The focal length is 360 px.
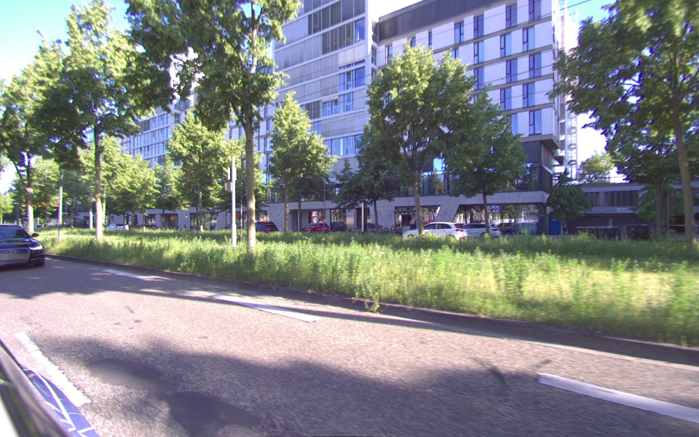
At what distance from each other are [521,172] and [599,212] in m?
25.7

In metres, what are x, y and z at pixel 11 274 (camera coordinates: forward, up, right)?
(10.62, -1.63, -9.72)

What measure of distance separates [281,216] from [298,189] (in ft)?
77.6

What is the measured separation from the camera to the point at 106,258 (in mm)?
12286

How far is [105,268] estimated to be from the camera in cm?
1155

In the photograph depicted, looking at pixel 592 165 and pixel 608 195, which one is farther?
pixel 592 165

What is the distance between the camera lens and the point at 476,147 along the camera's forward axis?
54.6ft

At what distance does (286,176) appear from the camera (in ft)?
80.2

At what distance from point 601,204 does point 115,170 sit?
188ft

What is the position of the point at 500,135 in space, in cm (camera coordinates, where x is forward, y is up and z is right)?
(2716, 593, 1168)

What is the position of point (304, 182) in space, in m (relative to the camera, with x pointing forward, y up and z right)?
(37.11, 3.47, -3.99)

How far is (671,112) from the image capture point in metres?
13.7

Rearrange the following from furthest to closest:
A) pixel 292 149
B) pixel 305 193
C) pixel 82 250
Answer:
pixel 305 193 > pixel 292 149 > pixel 82 250

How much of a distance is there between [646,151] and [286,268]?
23.2 metres

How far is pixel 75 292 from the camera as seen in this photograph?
25.5 ft

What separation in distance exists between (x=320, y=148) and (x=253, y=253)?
15.7 metres

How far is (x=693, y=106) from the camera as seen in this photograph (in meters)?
12.6

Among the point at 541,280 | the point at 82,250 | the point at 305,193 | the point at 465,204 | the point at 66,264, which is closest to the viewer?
the point at 541,280

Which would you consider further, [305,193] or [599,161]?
[599,161]

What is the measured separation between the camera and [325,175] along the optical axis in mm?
39526

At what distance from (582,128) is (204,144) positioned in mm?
26383

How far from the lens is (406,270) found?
21.8ft

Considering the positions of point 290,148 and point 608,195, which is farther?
point 608,195
